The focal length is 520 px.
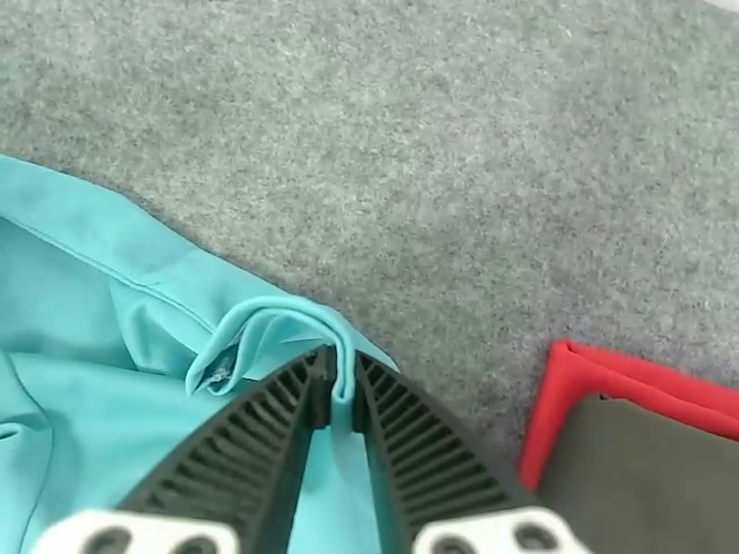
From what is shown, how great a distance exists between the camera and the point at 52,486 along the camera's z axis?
0.198 metres

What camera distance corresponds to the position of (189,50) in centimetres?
25.2

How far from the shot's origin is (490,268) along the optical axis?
26.6 cm

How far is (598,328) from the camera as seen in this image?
0.272 metres

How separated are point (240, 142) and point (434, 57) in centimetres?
10.8

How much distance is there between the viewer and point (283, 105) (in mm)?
257

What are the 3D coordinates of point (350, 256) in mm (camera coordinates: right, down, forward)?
(-15, -10, 257)

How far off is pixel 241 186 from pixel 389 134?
7.8 cm

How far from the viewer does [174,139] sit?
0.249 meters

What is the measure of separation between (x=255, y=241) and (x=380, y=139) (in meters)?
0.081

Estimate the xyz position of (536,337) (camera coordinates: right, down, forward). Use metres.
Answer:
(0.079, 0.031, 0.266)

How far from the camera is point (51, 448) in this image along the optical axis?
0.658 feet

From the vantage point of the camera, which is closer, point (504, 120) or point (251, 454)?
point (251, 454)

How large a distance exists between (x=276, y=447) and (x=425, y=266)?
175 mm

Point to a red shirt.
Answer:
(570,397)

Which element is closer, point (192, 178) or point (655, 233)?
point (192, 178)

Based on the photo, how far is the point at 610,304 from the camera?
0.897 feet
